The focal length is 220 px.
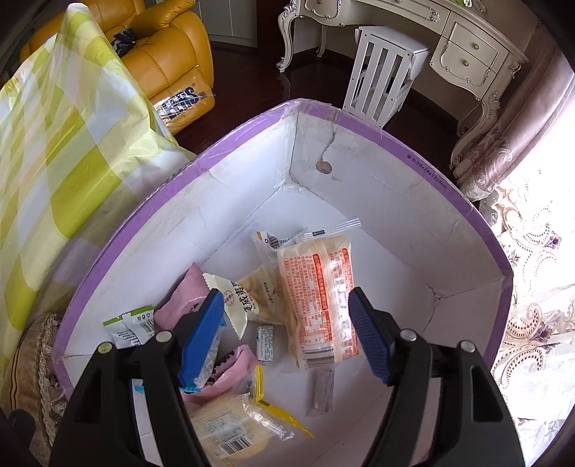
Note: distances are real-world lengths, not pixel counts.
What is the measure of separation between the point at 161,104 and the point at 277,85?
70.3 cm

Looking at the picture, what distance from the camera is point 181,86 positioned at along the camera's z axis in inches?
26.50

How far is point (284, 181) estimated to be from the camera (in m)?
0.251

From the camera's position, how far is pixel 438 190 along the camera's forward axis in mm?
143

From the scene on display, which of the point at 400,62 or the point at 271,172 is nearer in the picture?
the point at 271,172

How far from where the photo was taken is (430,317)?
20.2cm

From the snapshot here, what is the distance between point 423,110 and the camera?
1091 millimetres

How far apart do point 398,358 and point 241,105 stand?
1200 millimetres

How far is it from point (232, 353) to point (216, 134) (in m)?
0.959

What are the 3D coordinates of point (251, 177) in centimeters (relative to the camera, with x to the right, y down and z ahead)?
(-3.1, -5.2, 18.9)

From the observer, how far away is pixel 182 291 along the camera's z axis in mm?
190

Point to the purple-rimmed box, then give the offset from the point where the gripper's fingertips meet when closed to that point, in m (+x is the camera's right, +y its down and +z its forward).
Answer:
(463, 212), offset (0.140, -0.056, 0.005)

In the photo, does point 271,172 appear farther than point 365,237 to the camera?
No

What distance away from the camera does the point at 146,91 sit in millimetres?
581

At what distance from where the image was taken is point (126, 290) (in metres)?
0.136

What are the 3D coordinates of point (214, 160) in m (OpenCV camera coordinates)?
(-0.049, -0.052, 0.138)

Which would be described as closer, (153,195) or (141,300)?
(153,195)

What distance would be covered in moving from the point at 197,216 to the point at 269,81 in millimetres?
1303
